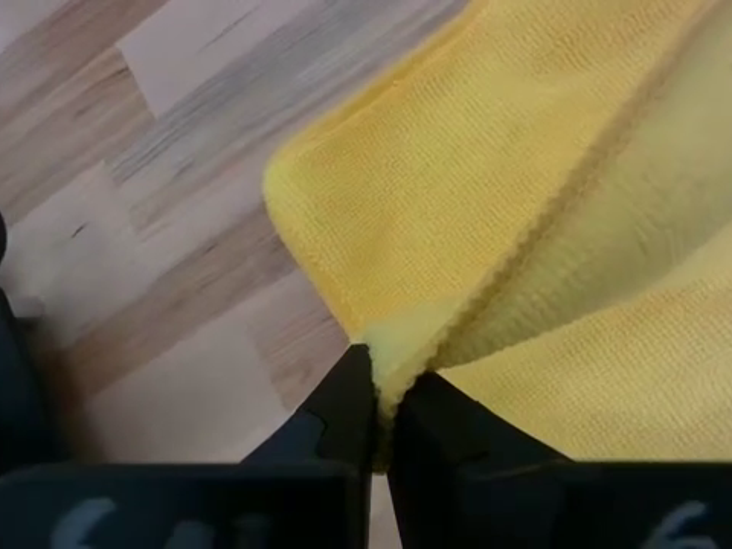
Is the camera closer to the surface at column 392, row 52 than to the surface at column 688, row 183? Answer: Nope
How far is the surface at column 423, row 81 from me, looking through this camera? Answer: About 171 millimeters
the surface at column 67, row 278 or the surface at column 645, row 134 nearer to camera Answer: The surface at column 645, row 134
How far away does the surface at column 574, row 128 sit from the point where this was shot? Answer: About 159 millimeters
